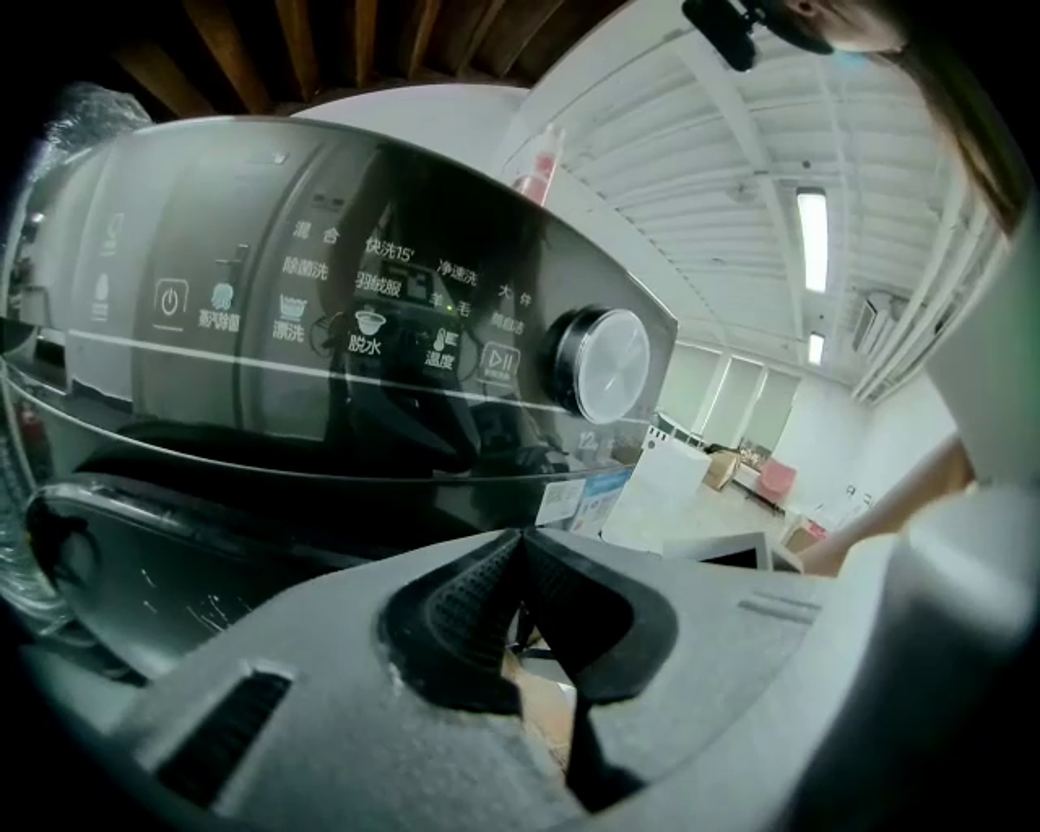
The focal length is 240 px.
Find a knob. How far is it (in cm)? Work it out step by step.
Pixel: (598, 366)
Edges: (591, 421), (601, 307)
Size in pixels = √((601 - 591)² + (421 - 307)²) = 114 px
Actual size ≈ 5.9 cm
Distance = focal length × actual size / size in pixels = 240 × 5.9 / 114 = 12.4 cm
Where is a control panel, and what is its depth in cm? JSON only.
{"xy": [372, 324], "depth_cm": 7.6}
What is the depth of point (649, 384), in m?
0.183
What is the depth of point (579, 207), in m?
2.386
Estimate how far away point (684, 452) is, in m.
2.690
